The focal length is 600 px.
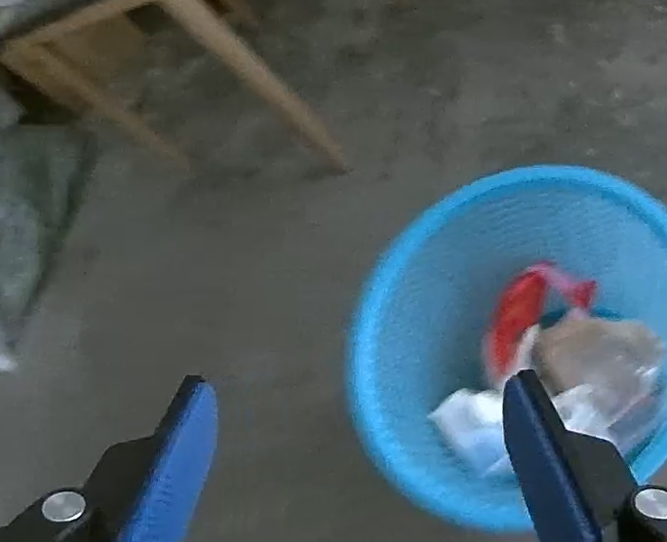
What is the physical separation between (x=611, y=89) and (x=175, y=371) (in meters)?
0.71

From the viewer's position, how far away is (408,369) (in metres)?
0.45

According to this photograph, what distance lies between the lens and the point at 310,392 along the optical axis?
2.351ft

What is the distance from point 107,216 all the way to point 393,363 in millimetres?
845

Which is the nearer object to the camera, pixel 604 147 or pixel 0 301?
pixel 604 147

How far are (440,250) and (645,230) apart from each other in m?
0.16

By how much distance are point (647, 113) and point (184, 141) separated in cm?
78.5

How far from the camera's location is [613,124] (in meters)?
0.64

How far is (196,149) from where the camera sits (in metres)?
1.03

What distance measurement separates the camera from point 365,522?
0.62 metres

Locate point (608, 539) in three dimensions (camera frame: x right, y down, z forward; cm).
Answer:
(3.8, 3.8, 7.1)

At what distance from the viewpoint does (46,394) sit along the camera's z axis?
100.0cm

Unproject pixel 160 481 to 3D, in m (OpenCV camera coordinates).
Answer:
(-0.028, 0.034, 0.089)

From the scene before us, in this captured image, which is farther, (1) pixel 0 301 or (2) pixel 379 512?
(1) pixel 0 301

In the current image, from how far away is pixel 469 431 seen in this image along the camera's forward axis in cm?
43.7

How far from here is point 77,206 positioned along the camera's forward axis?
118.9 cm

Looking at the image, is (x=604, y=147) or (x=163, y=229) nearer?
(x=604, y=147)
